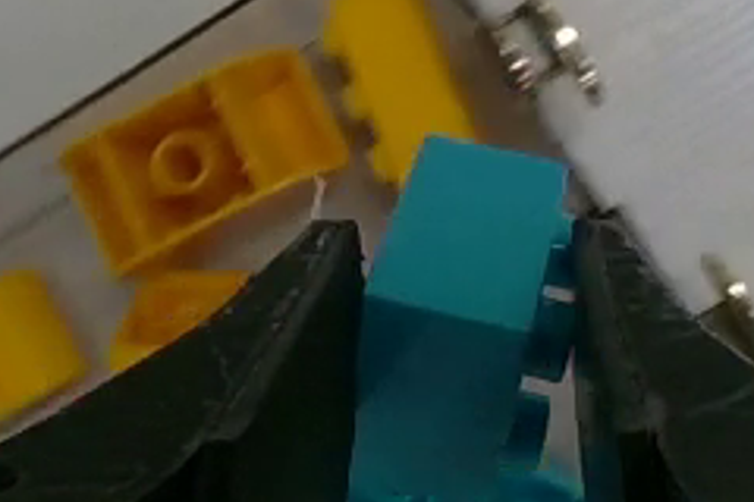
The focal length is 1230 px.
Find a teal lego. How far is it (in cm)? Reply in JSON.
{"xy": [469, 312], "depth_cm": 13.6}
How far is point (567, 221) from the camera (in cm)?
14.7
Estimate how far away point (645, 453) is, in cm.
7.9
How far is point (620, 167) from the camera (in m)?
0.312
